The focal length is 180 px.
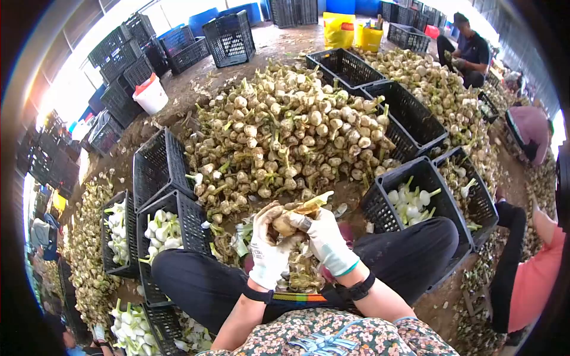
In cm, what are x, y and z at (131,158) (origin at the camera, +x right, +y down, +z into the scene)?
(-131.1, -23.0, 104.3)

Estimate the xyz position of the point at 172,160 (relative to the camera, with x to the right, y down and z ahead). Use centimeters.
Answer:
(-59.6, -12.9, 76.4)

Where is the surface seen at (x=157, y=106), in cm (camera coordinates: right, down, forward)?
(-104.1, -61.3, 101.8)

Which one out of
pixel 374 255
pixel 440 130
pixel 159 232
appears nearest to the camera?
pixel 374 255

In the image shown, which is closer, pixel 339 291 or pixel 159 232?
pixel 339 291

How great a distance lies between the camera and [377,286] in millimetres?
278

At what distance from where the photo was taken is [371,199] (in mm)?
646

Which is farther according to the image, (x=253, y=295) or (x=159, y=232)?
(x=159, y=232)

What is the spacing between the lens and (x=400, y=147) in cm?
74.5

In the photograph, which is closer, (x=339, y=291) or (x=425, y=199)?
(x=339, y=291)

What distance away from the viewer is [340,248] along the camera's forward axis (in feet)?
0.975

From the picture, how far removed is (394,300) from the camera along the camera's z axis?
0.847 ft

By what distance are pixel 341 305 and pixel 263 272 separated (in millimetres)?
182

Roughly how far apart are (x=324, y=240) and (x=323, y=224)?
0.032 m

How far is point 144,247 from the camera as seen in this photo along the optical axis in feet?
1.922

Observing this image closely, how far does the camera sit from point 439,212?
0.559 m

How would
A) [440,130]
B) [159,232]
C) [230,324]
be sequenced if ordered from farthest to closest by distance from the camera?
[440,130], [159,232], [230,324]

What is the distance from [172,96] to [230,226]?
1.182m

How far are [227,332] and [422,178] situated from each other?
85.3 centimetres

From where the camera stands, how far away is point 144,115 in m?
1.085

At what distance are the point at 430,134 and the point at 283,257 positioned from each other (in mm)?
987

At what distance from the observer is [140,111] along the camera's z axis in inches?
42.81

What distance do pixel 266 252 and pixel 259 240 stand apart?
0.026m
